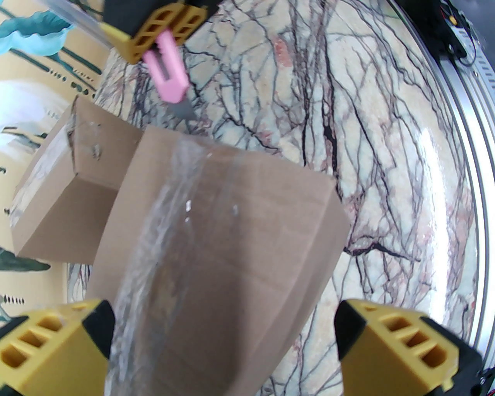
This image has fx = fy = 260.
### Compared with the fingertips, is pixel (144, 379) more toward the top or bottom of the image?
bottom

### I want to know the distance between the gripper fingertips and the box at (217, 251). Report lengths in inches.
1.3 in

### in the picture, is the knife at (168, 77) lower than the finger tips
no

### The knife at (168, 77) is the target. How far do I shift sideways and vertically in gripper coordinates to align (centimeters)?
left by 2.8 cm, up by 7.7 cm

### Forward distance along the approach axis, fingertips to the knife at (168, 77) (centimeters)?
11.7 cm

